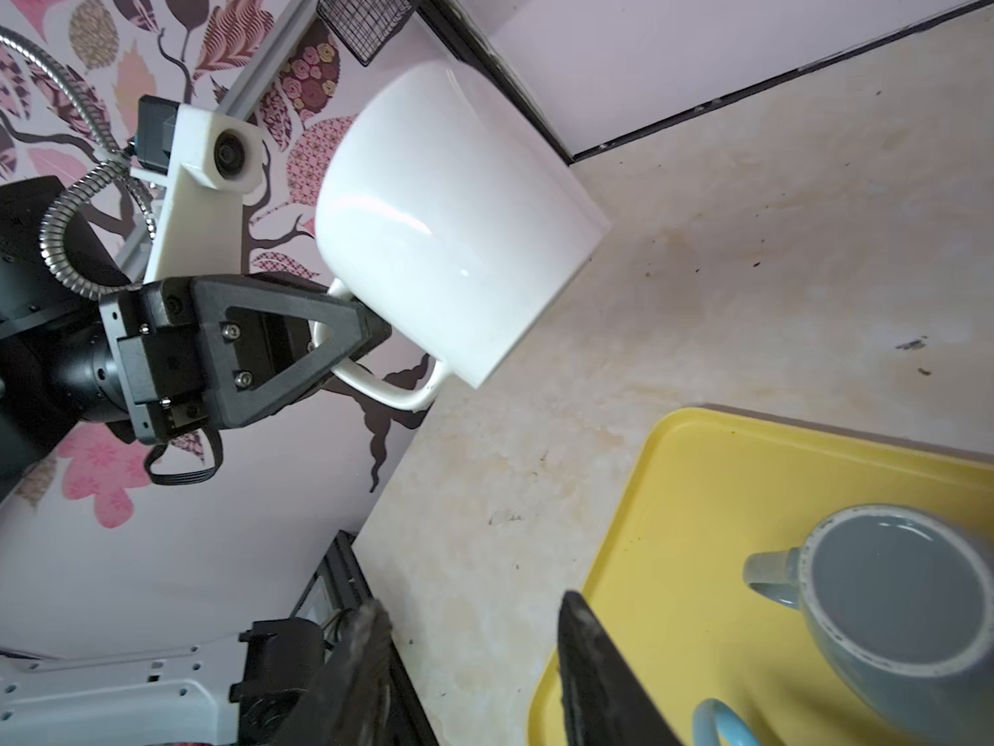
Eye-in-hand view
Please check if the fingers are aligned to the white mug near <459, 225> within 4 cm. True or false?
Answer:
False.
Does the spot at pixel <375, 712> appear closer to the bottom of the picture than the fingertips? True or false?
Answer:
True.
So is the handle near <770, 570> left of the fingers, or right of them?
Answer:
Right.
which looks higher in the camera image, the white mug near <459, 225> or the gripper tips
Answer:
The white mug near <459, 225>.
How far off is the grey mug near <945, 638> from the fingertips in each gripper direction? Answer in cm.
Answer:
Right by 14.8 cm / down by 4.4 cm / forward by 2.7 cm.
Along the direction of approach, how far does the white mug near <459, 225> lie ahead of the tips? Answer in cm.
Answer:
Approximately 8.8 cm.
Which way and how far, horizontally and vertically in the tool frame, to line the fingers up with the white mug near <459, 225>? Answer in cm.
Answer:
Left by 0.6 cm / up by 6.3 cm.
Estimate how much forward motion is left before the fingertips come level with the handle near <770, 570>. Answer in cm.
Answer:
Approximately 8.3 cm.
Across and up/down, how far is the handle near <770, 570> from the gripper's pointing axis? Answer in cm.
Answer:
Right by 13.8 cm / down by 8.1 cm.
